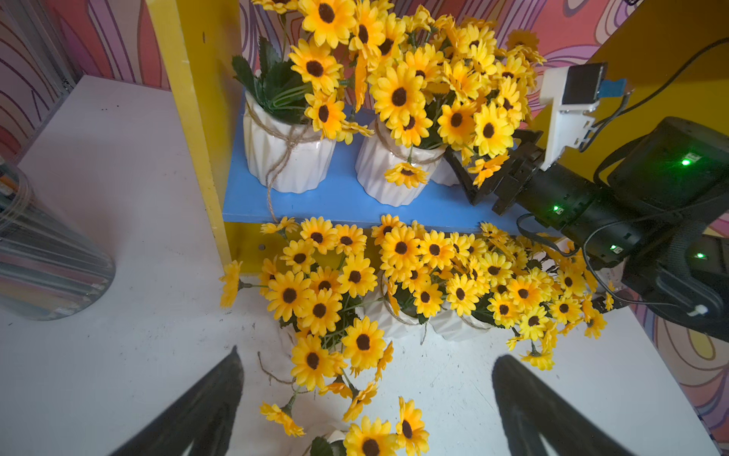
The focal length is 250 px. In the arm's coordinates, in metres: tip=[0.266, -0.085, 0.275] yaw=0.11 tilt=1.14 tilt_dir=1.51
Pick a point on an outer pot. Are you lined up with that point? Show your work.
Outer pot: pixel (302, 173)
Where the gripper would land if lowered straight down: (290, 408)
Error right in the image ≈ -0.036 m, after correcting for the viewing angle (in raw pixels, the point is right of the landing spot)
Error up in the image ≈ 0.173 m
Image right, in the arm's axes = (cos(yaw), sin(yaw)) = (cos(0.11), sin(0.11)) = (0.994, 0.110)
Image up, in the arm's axes = (-sin(yaw), cos(yaw)) = (-0.110, 0.994)
Move = error right × image right + error up × image up = -0.036 × (0.994, 0.110) + 0.173 × (-0.110, 0.994) = (-0.055, 0.168) m
Goal = tip + move = (0.266, -0.085) + (-0.055, 0.168) = (0.211, 0.083) m
Length of the move = √((-0.055)² + 0.168²) = 0.177 m
Lined up (within 0.02 m)? 0.177 ≥ 0.02, so no
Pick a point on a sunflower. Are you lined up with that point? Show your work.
Sunflower: pixel (289, 292)
Where the gripper would land if lowered straight down: (290, 408)
Error right in the image ≈ -0.028 m
Error up in the image ≈ 0.064 m
Image right, in the arm's axes = (cos(yaw), sin(yaw)) = (cos(0.11), sin(0.11)) = (0.994, 0.110)
Image up, in the arm's axes = (-sin(yaw), cos(yaw)) = (-0.110, 0.994)
Move = error right × image right + error up × image up = -0.028 × (0.994, 0.110) + 0.064 × (-0.110, 0.994) = (-0.035, 0.061) m
Goal = tip + move = (0.266, -0.085) + (-0.035, 0.061) = (0.231, -0.024) m
Length of the move = √((-0.035)² + 0.061²) = 0.070 m
Lined up (within 0.02 m)? 0.070 ≥ 0.02, so no
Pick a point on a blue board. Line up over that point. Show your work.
Blue board: pixel (338, 201)
Where the gripper would land if lowered straight down: (290, 408)
Error right in the image ≈ 0.008 m
Error up in the image ≈ 0.174 m
Image right, in the arm's axes = (cos(yaw), sin(yaw)) = (cos(0.11), sin(0.11)) = (0.994, 0.110)
Image up, in the arm's axes = (-sin(yaw), cos(yaw)) = (-0.110, 0.994)
Move = error right × image right + error up × image up = 0.008 × (0.994, 0.110) + 0.174 × (-0.110, 0.994) = (-0.011, 0.174) m
Goal = tip + move = (0.266, -0.085) + (-0.011, 0.174) = (0.255, 0.089) m
Length of the move = √((-0.011)² + 0.174²) = 0.174 m
Lined up already (within 0.02 m)? 0.174 ≥ 0.02, so no
